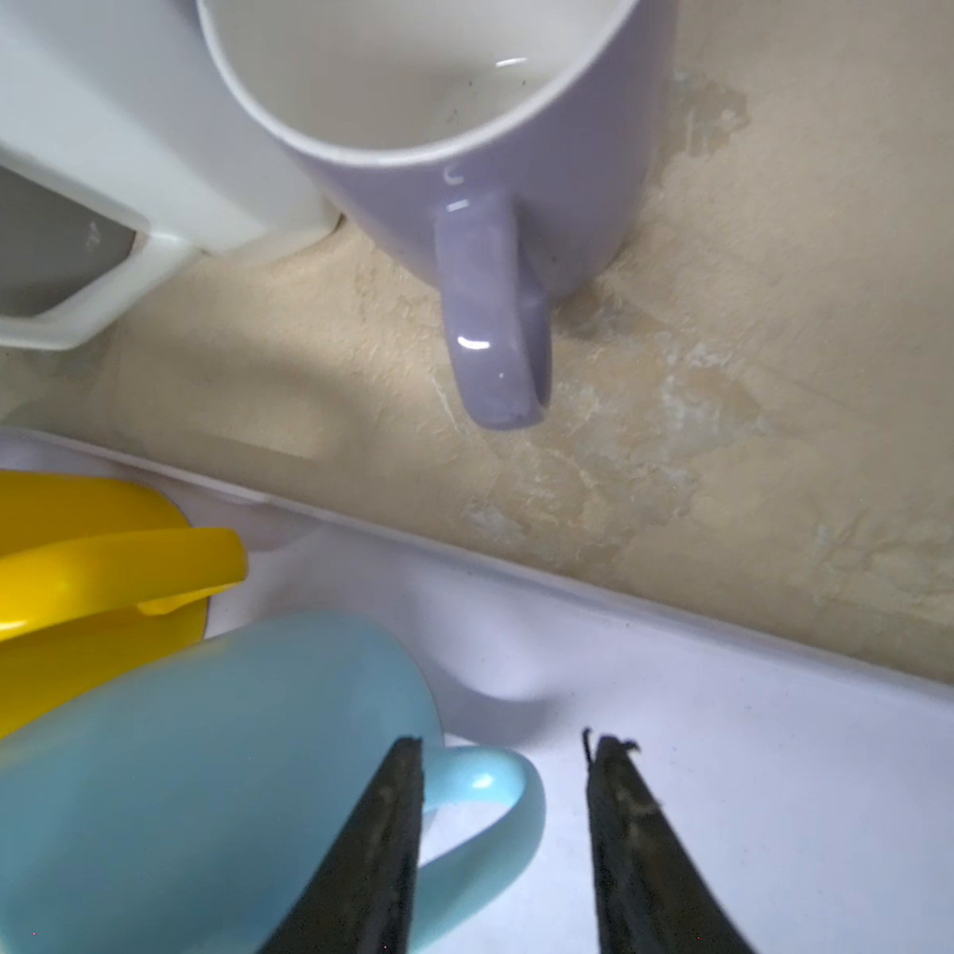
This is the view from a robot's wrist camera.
Q1. Reading the image from left to right, which do you come to first, the light blue mug seen at (141, 826) or the lilac mug seen at (428, 150)? Return JSON.
A1. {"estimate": "the light blue mug"}

Q2. If the lilac mug seen at (428, 150) were in the middle of the frame, which direction, right or left, would the camera turn to put the light blue mug seen at (141, 826) there instead? Return JSON.
A2. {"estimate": "left"}

